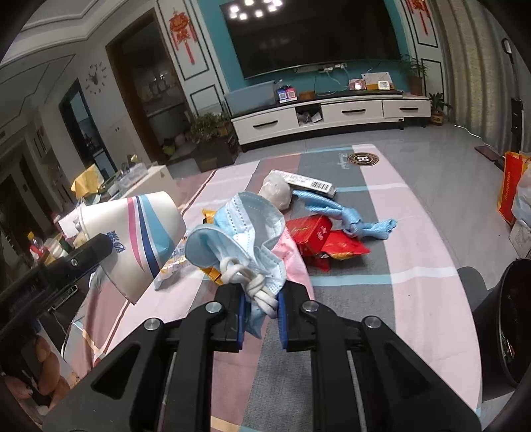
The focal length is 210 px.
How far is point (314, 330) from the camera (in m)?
0.070
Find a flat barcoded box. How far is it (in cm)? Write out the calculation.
Location: (309, 181)
Endpoints: (268, 173), (336, 192)
Apparent size = sqrt((336 - 268)^2 + (192 - 173)^2) = 71 px
True size ≈ 12.9 cm
Depth = focal length * true size / apparent size = 210 * 12.9 / 71 = 38.2 cm
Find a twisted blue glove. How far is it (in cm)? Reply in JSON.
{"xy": [345, 213], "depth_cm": 25.1}
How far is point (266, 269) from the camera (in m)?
0.095
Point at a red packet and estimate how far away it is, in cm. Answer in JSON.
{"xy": [322, 239], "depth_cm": 25.3}
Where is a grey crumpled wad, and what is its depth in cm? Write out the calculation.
Location: (275, 193)
Endpoints: (263, 179), (291, 200)
Apparent size = sqrt((291 - 263)^2 + (200 - 179)^2) = 35 px
True size ≈ 6.2 cm
Depth = focal length * true size / apparent size = 210 * 6.2 / 35 = 37.2 cm
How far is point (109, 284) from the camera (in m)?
0.353
